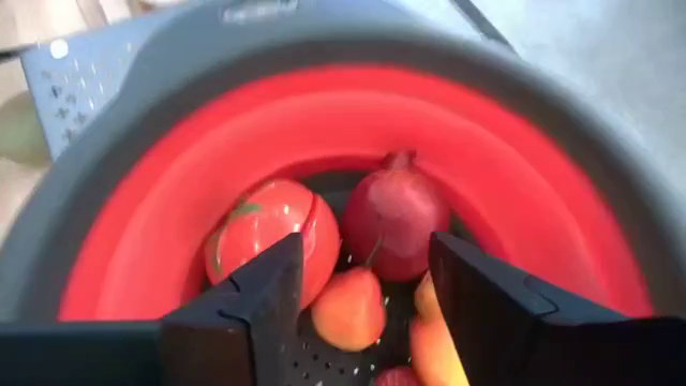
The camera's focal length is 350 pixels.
The gripper should line up with the red tomato-like fruit at 282,209; which way should it move sideways? Answer: Left
Across the image, toward the dark-red pomegranate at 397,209, which way does the red tomato-like fruit at 282,209 need to go? Left or right? Answer: Right
